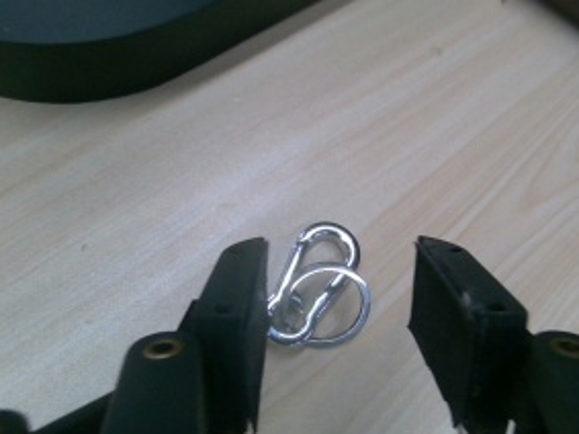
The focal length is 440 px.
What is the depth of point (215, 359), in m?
0.073
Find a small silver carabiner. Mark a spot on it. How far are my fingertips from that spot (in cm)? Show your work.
Where the fingertips would meet: pixel (339, 271), depth ≈ 11.2 cm
Small silver carabiner: pixel (287, 332), depth ≈ 14.8 cm
Ahead = object depth − fingertip depth = 14.8 − 11.2 = 3.6 cm
Right of the fingertips ≈ -1.4 cm
Down from the fingertips ≈ 2.3 cm
Straight-line distance = √(ahead² + right² + down²) = √(3.6² + (-1.4)² + 2.3²) = 4.5 cm
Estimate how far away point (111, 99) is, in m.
0.162
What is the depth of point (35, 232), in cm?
14.1
